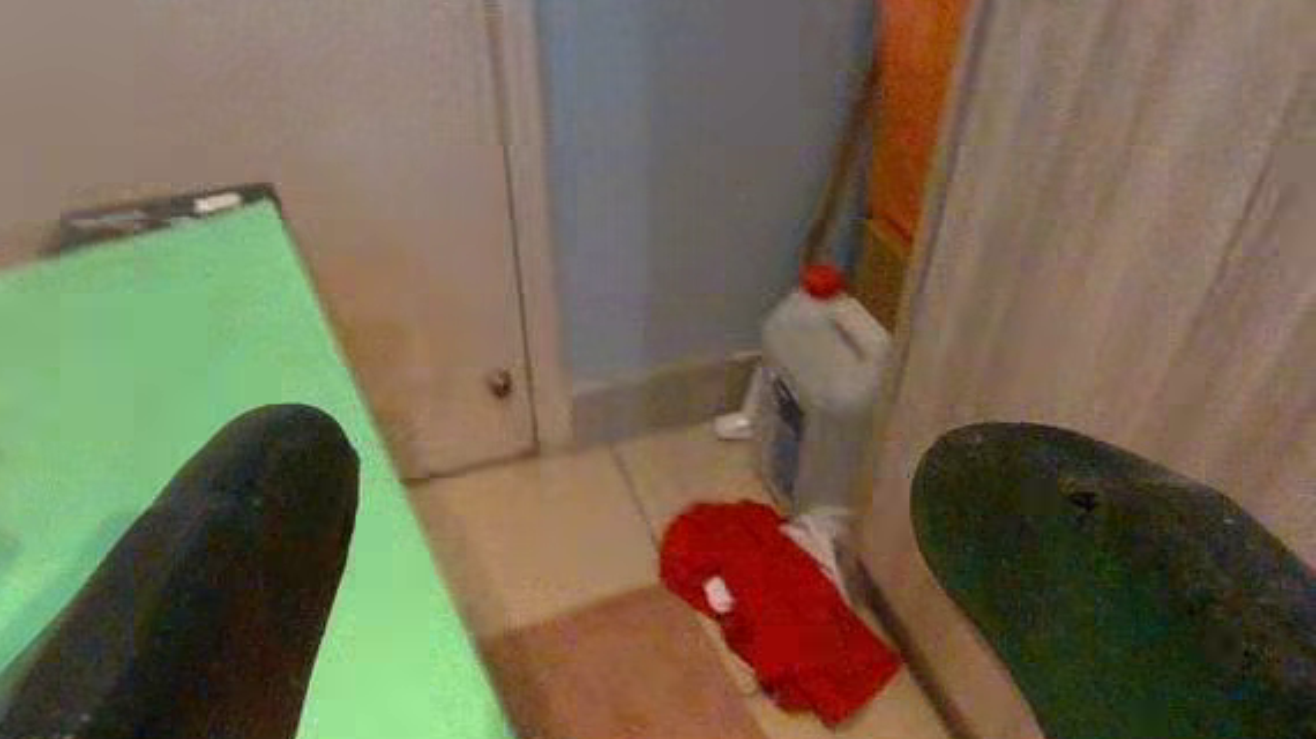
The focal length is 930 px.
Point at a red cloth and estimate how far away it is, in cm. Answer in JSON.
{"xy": [811, 652], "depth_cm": 89.7}
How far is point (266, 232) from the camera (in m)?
0.532
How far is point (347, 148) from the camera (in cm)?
87.9
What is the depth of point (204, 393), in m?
0.414
